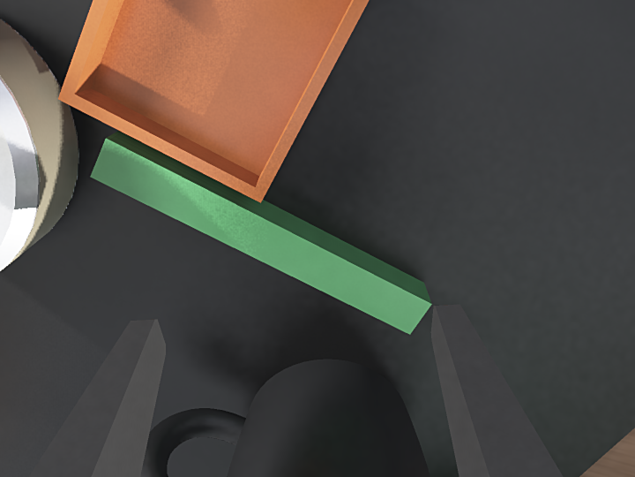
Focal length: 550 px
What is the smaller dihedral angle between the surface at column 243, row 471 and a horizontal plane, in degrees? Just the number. 88
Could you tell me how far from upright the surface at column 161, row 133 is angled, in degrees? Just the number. 1
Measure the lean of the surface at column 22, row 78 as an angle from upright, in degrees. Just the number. 0
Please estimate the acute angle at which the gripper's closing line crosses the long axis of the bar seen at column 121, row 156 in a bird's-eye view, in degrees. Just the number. 32
